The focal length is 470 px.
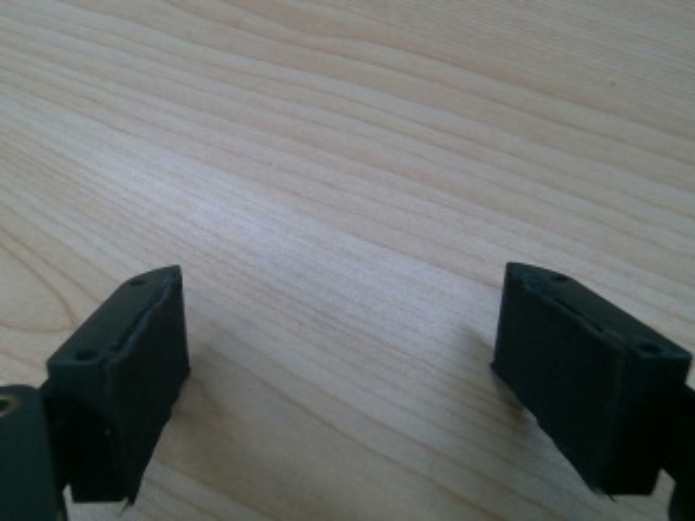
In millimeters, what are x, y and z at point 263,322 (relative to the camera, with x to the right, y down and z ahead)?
(-20, 15, 110)

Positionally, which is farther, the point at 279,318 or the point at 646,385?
the point at 279,318

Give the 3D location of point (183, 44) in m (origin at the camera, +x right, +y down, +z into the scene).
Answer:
(-0.056, -0.074, 0.156)

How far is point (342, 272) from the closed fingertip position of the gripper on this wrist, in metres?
0.007

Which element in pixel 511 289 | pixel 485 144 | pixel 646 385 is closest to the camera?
pixel 646 385

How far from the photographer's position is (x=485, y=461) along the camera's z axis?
100 millimetres

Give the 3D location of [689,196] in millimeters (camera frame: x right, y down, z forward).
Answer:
(94, -18, 138)

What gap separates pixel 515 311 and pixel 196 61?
0.13m

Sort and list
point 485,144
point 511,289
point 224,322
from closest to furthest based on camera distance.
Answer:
point 511,289 < point 224,322 < point 485,144

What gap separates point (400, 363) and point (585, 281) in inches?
2.06

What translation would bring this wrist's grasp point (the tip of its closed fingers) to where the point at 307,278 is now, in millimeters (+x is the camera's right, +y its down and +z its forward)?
(-8, -2, 4)

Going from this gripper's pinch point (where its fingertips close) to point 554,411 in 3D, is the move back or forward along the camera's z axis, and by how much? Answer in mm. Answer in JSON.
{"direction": "back", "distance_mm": 36}

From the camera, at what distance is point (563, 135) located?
0.480ft

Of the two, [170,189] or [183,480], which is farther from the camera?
[170,189]

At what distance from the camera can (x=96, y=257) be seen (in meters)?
0.11

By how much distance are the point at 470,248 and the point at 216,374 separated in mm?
70

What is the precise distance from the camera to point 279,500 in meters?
0.09

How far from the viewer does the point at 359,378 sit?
0.11 metres

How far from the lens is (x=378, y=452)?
9.9 centimetres

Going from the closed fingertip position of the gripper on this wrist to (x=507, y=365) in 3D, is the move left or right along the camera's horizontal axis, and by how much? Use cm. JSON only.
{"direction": "right", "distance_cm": 3.6}

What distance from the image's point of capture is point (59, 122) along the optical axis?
13.5cm

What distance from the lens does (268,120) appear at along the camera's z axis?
0.463 feet

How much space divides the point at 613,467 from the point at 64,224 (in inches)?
5.01

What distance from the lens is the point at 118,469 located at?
61 millimetres

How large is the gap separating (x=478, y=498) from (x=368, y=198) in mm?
75

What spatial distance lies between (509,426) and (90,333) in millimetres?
85

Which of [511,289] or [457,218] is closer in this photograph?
[511,289]
